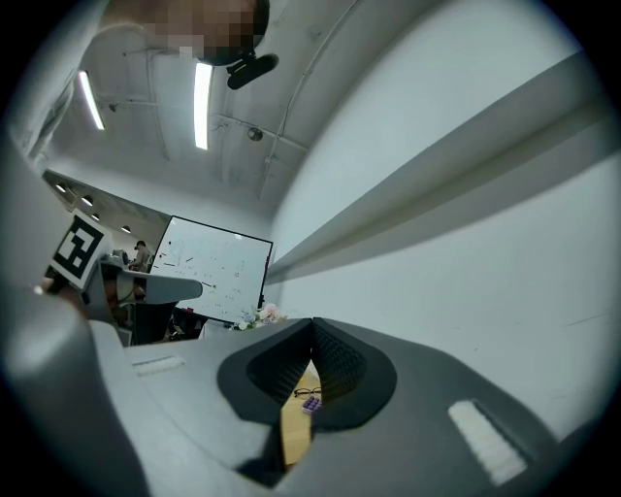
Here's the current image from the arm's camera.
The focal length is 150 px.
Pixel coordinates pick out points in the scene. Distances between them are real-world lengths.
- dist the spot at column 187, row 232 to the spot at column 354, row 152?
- Around 163.8 cm
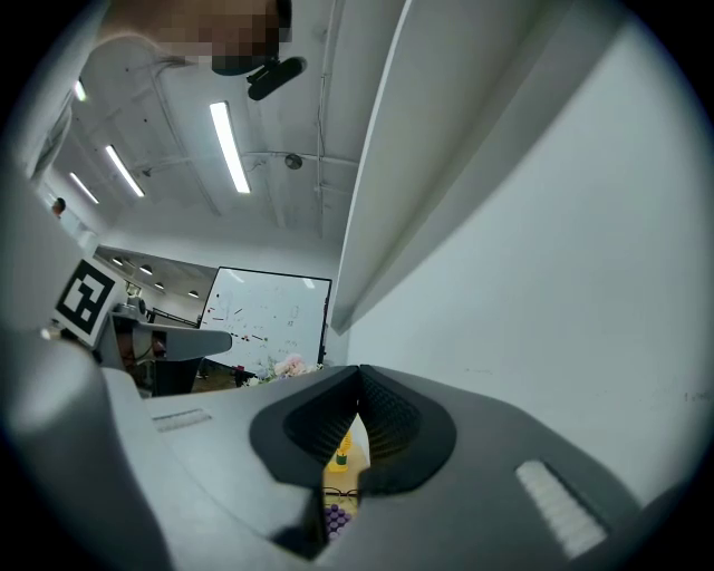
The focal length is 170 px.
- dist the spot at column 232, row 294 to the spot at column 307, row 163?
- Around 173.8 cm
